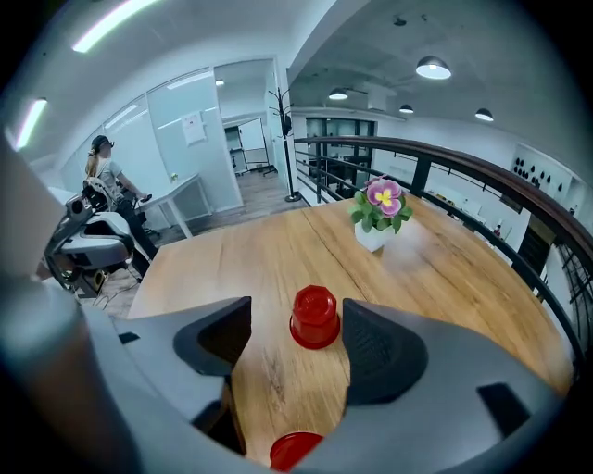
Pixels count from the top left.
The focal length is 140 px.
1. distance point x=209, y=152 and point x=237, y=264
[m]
2.33m
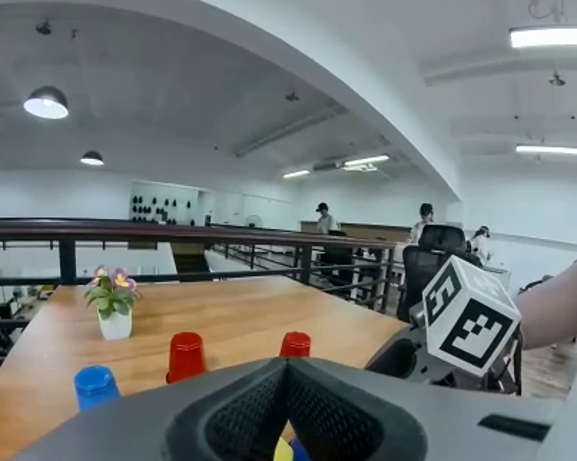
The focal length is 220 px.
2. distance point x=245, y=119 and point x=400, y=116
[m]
3.05m
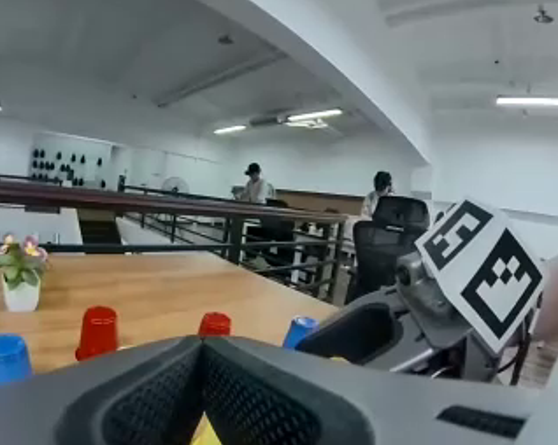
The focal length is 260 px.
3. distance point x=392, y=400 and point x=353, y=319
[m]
0.19m
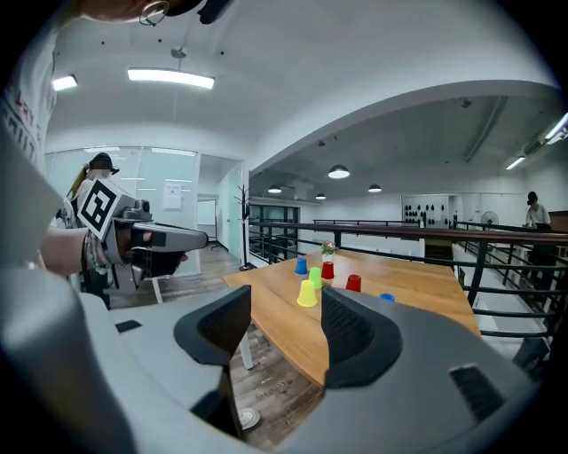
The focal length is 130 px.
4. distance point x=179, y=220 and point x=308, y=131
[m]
2.48m
